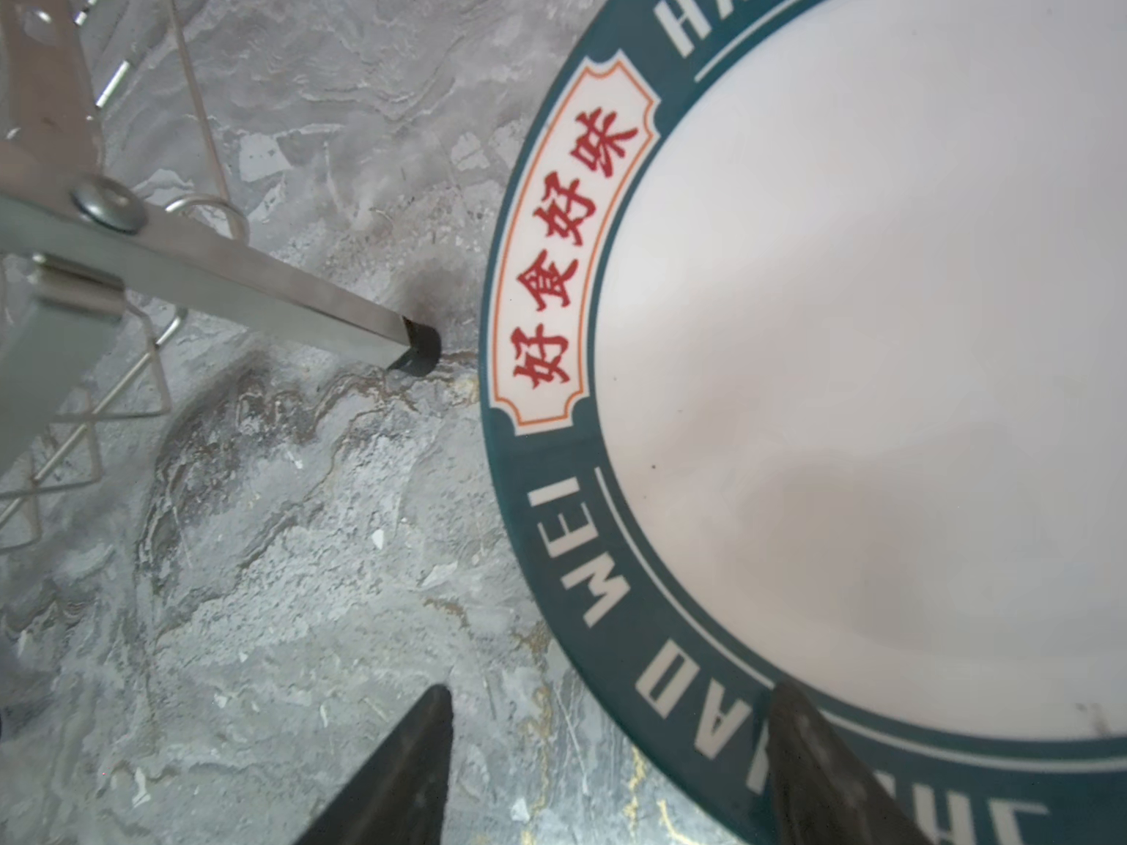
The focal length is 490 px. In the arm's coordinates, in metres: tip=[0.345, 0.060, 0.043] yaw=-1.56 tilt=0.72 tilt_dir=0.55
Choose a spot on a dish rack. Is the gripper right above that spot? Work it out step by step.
Dish rack: pixel (38, 221)
Where the gripper would land: (610, 703)
Error right in the picture: about -0.072 m
Error up in the picture: about 0.080 m
Picture right, in the arm's axes = (cos(yaw), sin(yaw)) = (cos(-1.56), sin(-1.56)) = (0.011, -1.000)
Picture up, in the arm's axes = (-sin(yaw), cos(yaw)) = (1.000, 0.011)
Move = error right * picture right + error up * picture up = -0.072 * (0.011, -1.000) + 0.080 * (1.000, 0.011) = (0.079, 0.073) m
Target = tip + move = (0.345, 0.060) + (0.079, 0.073) = (0.424, 0.133) m
Distance to move = sqrt(0.079^2 + 0.073^2) = 0.108 m
Lined up (within 0.02 m)? 0.108 >= 0.02, so no
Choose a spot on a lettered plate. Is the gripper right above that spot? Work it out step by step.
Lettered plate: pixel (913, 324)
Where the gripper would land: (610, 703)
Error right in the picture: about 0.061 m
Error up in the picture: about 0.071 m
Picture right, in the arm's axes = (cos(yaw), sin(yaw)) = (cos(-1.56), sin(-1.56)) = (0.011, -1.000)
Picture up, in the arm's axes = (-sin(yaw), cos(yaw)) = (1.000, 0.011)
Move = error right * picture right + error up * picture up = 0.061 * (0.011, -1.000) + 0.071 * (1.000, 0.011) = (0.072, -0.060) m
Target = tip + move = (0.345, 0.060) + (0.072, -0.060) = (0.417, 0.000) m
Distance to move = sqrt(0.072^2 + (-0.060)^2) = 0.094 m
Lined up (within 0.02 m)? 0.094 >= 0.02, so no
